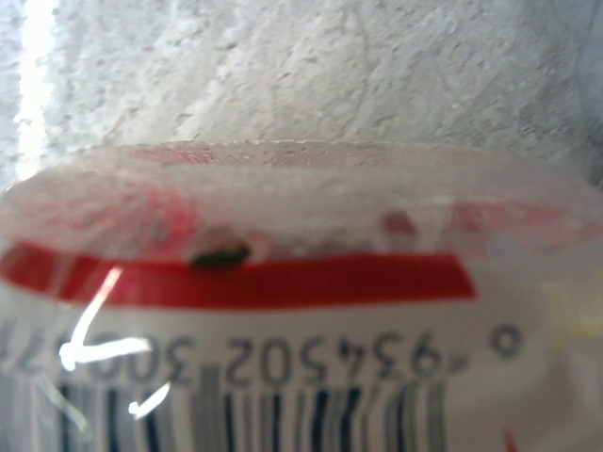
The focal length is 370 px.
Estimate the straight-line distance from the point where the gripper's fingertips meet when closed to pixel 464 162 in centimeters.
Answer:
6.6

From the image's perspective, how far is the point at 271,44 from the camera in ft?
0.26

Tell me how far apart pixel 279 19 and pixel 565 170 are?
8.7 centimetres

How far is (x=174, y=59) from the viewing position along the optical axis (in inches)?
3.05

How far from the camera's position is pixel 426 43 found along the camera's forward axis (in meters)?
0.09

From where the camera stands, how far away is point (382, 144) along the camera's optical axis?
0.299 feet

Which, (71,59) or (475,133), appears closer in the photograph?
(71,59)

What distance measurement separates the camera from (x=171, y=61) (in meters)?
0.08

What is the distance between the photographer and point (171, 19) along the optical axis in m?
0.08

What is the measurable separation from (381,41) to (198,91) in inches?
1.70

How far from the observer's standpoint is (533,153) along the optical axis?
99mm

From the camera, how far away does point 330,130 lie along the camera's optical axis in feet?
0.29

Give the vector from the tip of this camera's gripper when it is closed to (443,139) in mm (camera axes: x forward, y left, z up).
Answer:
(0, -35, 57)

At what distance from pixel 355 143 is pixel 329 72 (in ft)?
0.06

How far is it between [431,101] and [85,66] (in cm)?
7.8

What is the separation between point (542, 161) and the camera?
0.328 feet

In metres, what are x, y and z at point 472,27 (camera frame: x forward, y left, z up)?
(0.088, -0.041, 0.048)

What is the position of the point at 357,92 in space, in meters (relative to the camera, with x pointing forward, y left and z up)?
(0.086, -0.013, 0.031)

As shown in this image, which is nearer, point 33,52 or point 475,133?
point 33,52

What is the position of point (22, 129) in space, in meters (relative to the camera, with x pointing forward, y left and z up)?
(0.075, 0.058, 0.020)

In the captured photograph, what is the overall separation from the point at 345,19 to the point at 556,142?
2.62 inches

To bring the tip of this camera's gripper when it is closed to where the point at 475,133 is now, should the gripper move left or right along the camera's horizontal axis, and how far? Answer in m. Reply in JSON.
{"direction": "right", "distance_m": 0.044}
